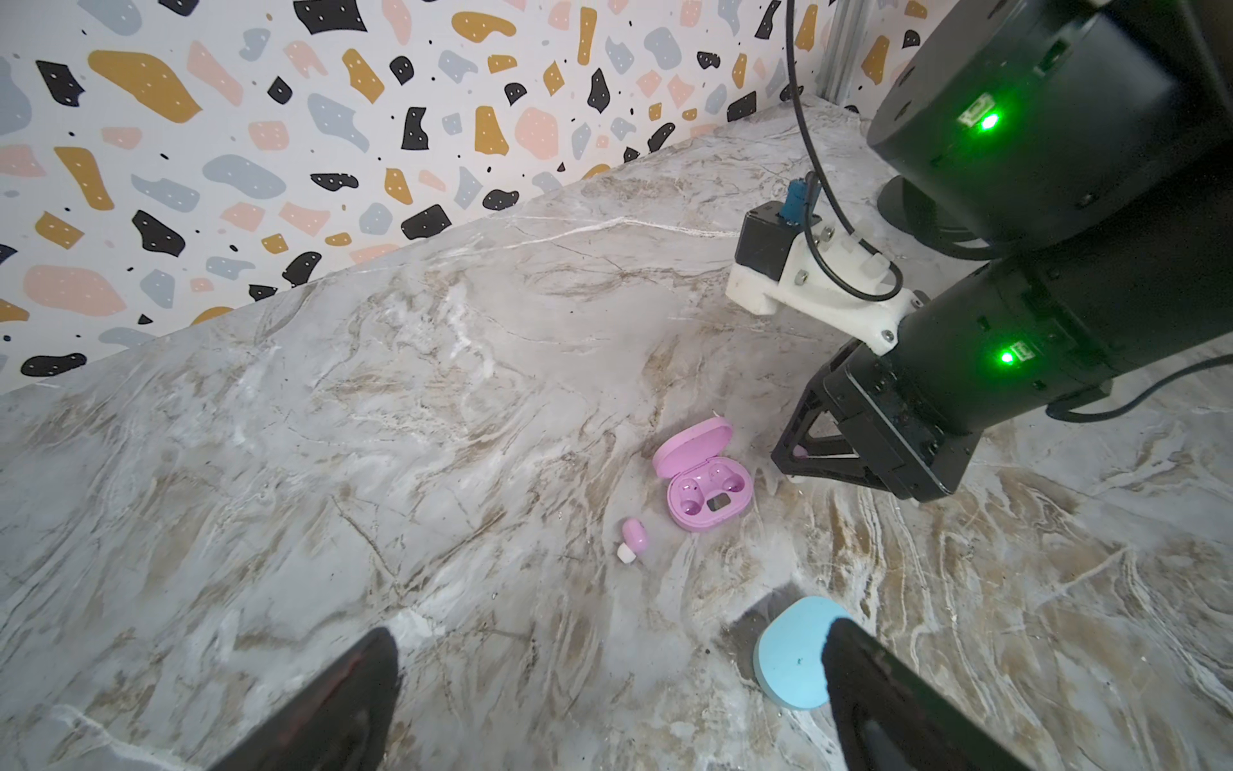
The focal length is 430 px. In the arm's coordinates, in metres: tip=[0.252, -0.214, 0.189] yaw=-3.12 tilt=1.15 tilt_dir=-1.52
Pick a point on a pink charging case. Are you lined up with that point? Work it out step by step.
Pink charging case: pixel (713, 486)
Going straight down, the gripper lands at: (628, 732)
Gap right in the image ≈ 0.063 m
Gap up in the image ≈ 0.124 m
Image right, in the arm's axes = (cos(yaw), sin(yaw)) = (cos(-3.12), sin(-3.12)) = (-1.000, -0.022)
Image up, in the arm's axes = (-sin(yaw), cos(yaw)) = (0.022, -1.000)
Move = gap right · image right + gap up · image up = 0.063 · (-1.000, -0.022) + 0.124 · (0.022, -1.000) = (-0.060, -0.125) m
Target = tip + move = (0.252, -0.214) + (-0.060, -0.125) = (0.192, -0.339) m
Length of the move = √((-0.060)² + (-0.125)²) = 0.139 m
Lined up (within 0.02 m)? 0.139 ≥ 0.02, so no
